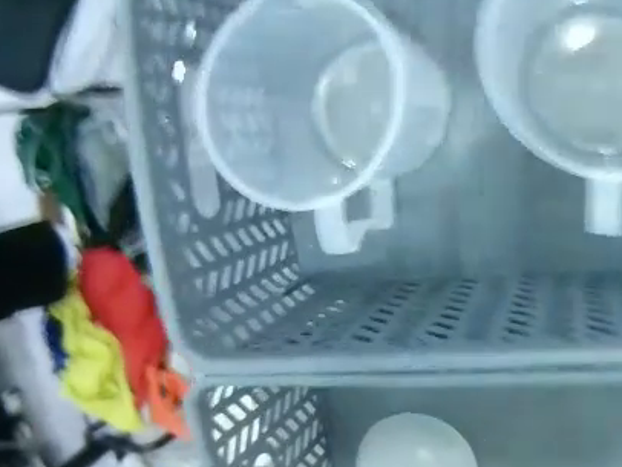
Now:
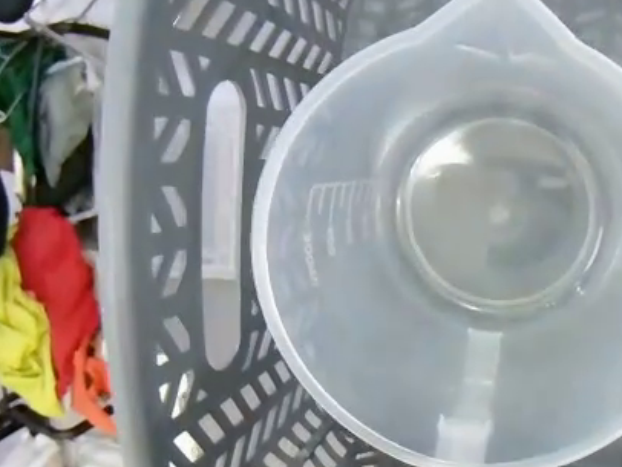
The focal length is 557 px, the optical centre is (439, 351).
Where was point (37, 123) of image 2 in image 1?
[79, 177]
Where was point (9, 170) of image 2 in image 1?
[62, 224]
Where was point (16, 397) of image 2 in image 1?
[98, 425]
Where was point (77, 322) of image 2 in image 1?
[145, 339]
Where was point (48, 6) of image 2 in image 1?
[66, 79]
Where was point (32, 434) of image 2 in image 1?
[119, 456]
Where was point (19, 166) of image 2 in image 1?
[70, 218]
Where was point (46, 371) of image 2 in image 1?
[123, 389]
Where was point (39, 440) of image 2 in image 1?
[126, 462]
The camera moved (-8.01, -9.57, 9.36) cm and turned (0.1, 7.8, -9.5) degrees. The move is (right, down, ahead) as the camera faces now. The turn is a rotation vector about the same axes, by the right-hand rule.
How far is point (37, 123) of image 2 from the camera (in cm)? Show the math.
Match in image 1: (79, 177)
Lens distortion: too large to triangulate
Depth ~ 99.0 cm
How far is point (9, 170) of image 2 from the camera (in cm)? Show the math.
Match in image 1: (62, 224)
Lens distortion: too large to triangulate
Depth ~ 105.2 cm
